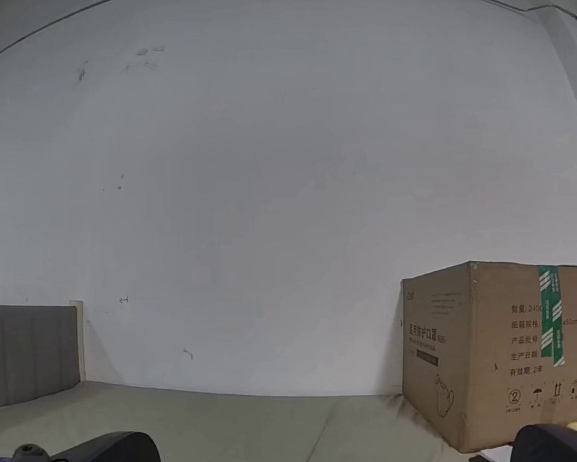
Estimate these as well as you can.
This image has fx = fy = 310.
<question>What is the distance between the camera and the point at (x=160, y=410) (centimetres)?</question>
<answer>Its depth is about 92 centimetres.</answer>
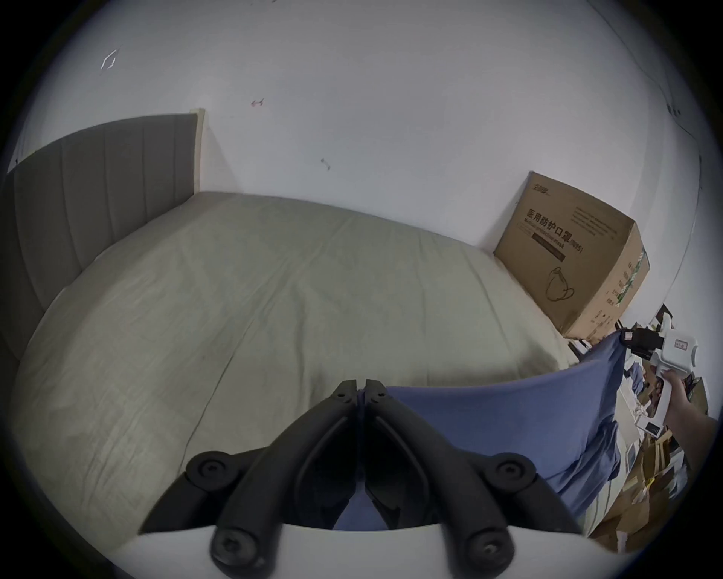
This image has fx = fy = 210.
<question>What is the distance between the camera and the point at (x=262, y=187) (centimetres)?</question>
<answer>Its depth is about 79 centimetres.</answer>
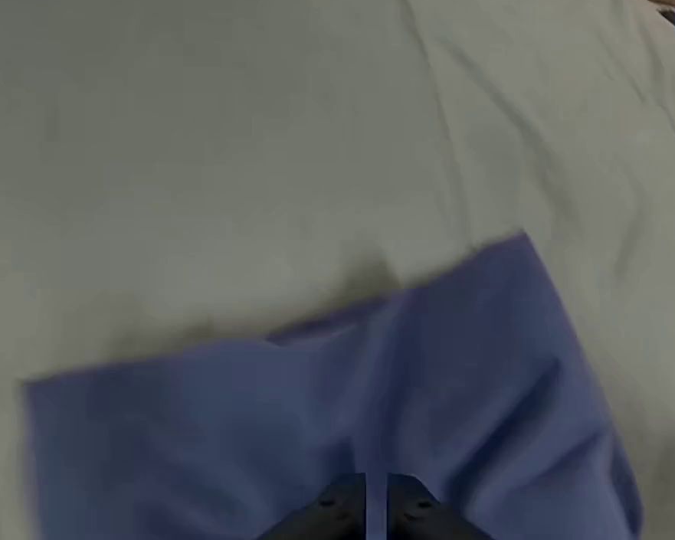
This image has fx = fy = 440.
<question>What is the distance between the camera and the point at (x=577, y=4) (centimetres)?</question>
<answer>Its depth is about 38 centimetres.</answer>
